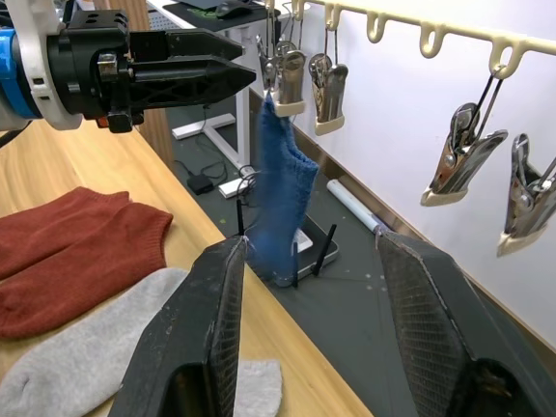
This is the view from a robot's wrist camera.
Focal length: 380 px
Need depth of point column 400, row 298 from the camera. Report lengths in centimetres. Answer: around 9cm
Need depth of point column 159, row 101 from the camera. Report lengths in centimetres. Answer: around 21cm
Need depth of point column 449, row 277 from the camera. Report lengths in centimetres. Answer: around 7cm
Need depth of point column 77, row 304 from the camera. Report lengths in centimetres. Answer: around 36cm
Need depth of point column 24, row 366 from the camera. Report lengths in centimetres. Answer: around 31cm
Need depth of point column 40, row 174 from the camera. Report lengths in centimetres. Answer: around 54cm
